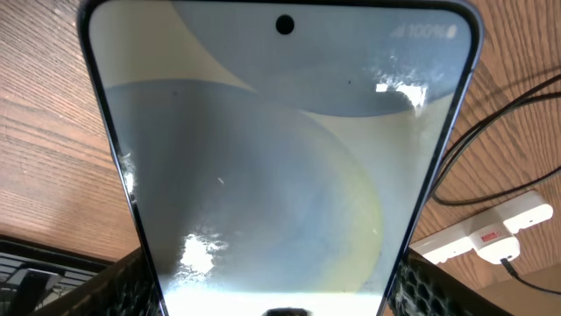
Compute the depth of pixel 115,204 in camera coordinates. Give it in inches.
11.9 inches
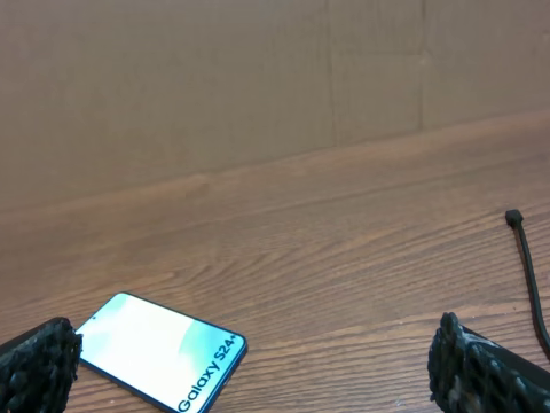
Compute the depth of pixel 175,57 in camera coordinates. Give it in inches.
21.3 inches
